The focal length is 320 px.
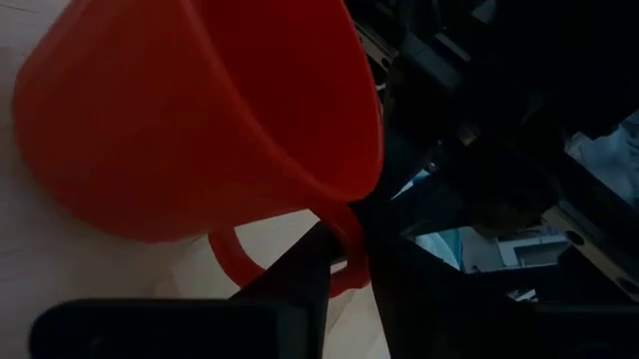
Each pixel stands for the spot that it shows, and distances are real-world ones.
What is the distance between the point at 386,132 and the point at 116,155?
3.52 inches

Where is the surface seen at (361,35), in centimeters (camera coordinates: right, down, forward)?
(1.9, -7.0, 15.2)

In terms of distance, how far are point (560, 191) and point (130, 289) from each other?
153 mm

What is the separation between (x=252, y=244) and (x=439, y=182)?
107 millimetres

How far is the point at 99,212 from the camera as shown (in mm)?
100

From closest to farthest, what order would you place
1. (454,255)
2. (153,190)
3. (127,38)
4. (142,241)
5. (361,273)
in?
1. (127,38)
2. (153,190)
3. (361,273)
4. (142,241)
5. (454,255)

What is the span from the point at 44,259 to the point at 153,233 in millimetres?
32

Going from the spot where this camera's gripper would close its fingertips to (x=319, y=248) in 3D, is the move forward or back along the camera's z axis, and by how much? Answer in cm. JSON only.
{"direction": "back", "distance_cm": 2.7}

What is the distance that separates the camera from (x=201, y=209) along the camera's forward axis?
87 millimetres

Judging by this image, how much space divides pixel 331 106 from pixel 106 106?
0.229ft

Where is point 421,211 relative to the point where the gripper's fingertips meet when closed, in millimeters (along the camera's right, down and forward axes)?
(25, -9, 4)

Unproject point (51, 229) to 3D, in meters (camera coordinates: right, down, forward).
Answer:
(-0.089, 0.016, 0.105)

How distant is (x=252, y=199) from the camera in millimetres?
79

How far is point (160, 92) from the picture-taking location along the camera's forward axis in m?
0.064

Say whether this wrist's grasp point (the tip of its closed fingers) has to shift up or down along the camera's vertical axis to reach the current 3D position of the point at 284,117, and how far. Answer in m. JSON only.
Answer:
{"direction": "up", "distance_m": 0.044}

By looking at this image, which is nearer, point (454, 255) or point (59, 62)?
point (59, 62)

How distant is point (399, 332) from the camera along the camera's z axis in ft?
0.248

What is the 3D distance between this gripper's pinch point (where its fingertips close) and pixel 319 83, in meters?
0.057

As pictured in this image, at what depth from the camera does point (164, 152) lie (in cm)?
7.2

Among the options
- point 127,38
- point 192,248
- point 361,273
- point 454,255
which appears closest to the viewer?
point 127,38

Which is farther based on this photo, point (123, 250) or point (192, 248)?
point (192, 248)

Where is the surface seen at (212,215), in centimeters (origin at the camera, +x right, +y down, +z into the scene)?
(-3.1, 0.9, 9.0)

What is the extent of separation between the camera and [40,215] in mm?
103

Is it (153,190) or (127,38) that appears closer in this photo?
(127,38)

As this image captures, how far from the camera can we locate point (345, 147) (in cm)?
11.1

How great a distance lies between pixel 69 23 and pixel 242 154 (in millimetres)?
55

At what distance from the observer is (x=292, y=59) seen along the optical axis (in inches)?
4.65
